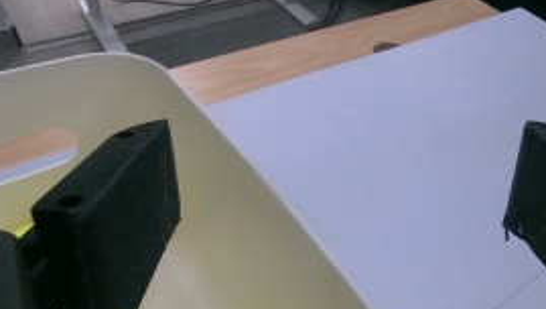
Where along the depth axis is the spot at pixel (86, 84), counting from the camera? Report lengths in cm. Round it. 24
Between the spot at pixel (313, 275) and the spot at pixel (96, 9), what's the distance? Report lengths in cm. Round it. 180
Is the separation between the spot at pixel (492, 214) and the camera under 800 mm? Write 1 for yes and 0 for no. 1
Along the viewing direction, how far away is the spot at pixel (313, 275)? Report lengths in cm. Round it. 17
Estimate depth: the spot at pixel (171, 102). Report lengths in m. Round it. 0.23
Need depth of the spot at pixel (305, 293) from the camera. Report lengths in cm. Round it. 18
